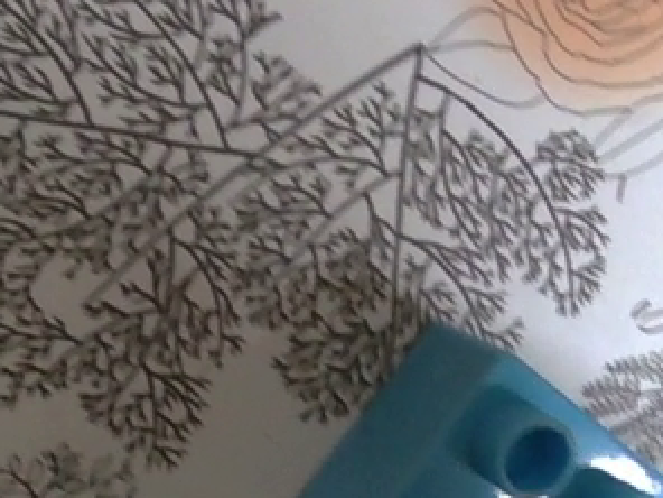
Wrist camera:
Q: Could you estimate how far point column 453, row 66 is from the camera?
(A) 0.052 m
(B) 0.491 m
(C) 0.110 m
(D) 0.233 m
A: C
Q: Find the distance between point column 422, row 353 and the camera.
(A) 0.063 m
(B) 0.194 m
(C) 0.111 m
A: C
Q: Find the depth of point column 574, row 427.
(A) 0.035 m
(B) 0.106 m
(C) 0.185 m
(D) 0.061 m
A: B
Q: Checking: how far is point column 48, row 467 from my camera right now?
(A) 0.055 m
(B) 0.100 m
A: B
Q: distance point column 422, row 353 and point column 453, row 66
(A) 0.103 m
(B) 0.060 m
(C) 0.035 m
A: C
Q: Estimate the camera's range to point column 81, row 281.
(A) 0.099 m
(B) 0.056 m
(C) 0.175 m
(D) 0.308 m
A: A
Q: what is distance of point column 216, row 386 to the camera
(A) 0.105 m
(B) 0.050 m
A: A
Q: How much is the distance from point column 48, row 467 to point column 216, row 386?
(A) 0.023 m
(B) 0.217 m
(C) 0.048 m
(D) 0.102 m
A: A
